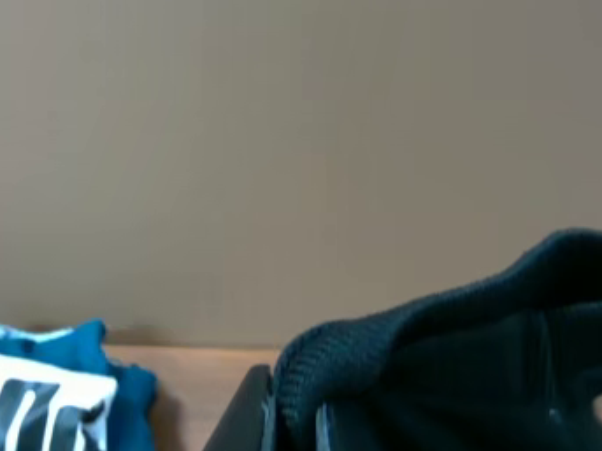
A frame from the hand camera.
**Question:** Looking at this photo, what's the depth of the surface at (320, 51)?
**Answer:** about 46.4 cm

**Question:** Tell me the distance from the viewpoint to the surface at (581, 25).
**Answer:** about 44.0 cm

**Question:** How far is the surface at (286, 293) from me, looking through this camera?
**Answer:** about 64.6 cm

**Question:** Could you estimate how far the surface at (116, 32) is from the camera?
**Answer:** about 46.2 cm

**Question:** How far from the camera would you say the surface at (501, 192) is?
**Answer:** about 54.6 cm

